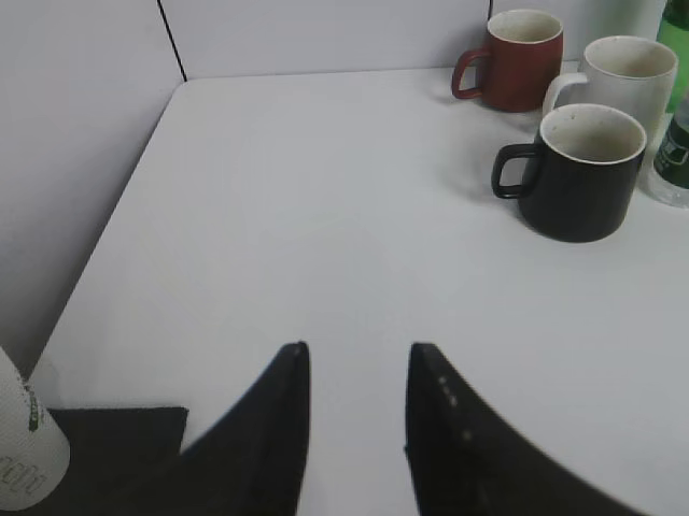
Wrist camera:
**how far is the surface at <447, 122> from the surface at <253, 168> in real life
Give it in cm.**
~22.1 cm

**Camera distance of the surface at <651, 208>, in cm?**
Roughly 48.0 cm.

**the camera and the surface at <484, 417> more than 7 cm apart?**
yep

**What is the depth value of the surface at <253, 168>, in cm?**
Close to 56.1 cm.

